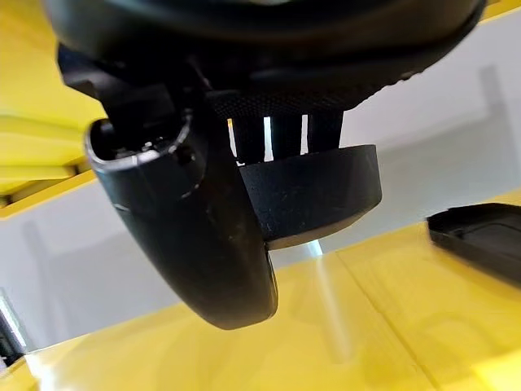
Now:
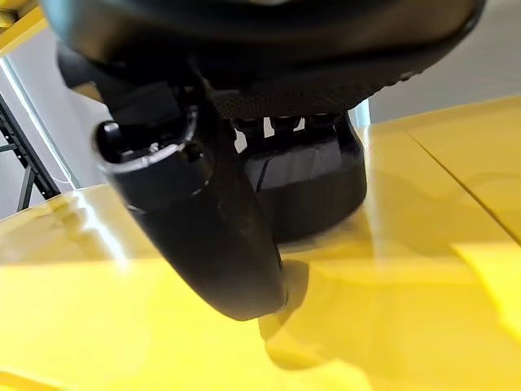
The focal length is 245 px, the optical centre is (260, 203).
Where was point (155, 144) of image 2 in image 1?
on the gripper
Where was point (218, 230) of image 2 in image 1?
on the gripper
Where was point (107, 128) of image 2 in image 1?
on the gripper
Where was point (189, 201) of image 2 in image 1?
on the gripper
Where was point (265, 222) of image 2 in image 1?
on the gripper
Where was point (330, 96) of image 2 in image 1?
on the gripper
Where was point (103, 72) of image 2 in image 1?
on the gripper
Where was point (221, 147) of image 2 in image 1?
on the gripper
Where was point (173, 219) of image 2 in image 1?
on the gripper
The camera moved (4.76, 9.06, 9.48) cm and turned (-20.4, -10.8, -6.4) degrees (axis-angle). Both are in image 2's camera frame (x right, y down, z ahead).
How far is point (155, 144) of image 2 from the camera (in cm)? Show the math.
Match in image 1: it moves with the camera, so can't triangulate
Depth by eye ≈ 5.4 cm
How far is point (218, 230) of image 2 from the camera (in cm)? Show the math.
Match in image 1: it moves with the camera, so can't triangulate
Depth by eye ≈ 5.6 cm
